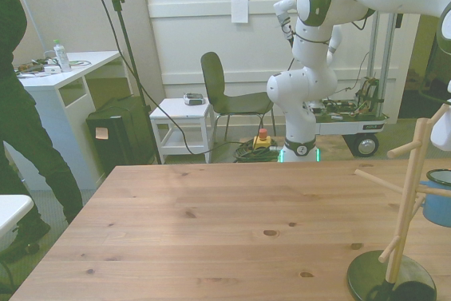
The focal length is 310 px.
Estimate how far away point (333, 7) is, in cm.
74.1
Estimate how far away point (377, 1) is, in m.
0.624
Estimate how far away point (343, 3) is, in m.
0.739
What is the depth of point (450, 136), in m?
0.464
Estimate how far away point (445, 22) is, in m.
0.488
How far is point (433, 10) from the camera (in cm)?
61.6
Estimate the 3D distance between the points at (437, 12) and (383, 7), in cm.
10.2
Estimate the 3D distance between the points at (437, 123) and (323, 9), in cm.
42.5
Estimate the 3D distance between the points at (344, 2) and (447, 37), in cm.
33.4
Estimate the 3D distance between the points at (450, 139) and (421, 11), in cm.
32.7
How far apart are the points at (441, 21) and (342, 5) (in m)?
0.312
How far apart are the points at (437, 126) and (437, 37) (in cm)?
15.7
